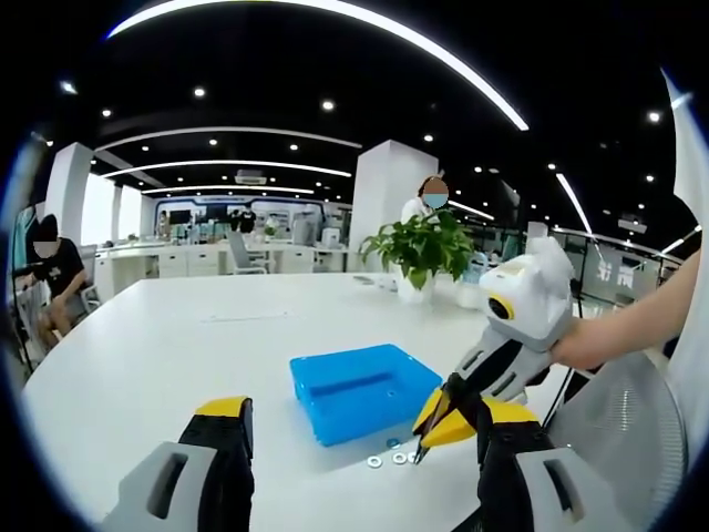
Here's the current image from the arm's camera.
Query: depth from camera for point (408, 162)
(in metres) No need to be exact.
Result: 3.0
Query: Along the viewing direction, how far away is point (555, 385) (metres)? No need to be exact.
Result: 0.3
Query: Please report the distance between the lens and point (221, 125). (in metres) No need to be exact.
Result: 2.3
